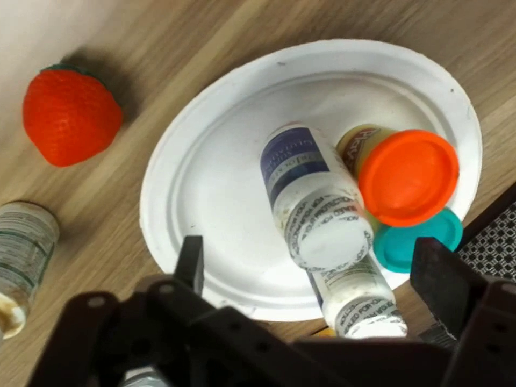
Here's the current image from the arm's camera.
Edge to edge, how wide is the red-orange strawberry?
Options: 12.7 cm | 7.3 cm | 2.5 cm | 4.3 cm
4.3 cm
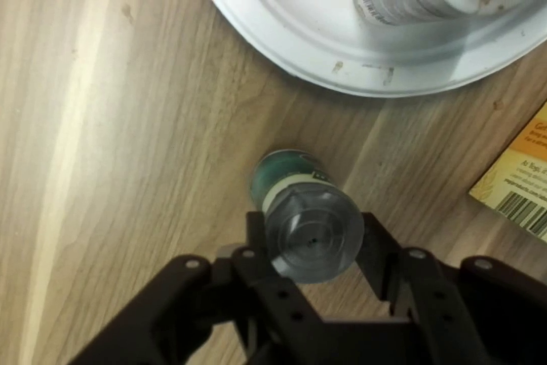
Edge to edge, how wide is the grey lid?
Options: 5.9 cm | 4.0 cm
4.0 cm
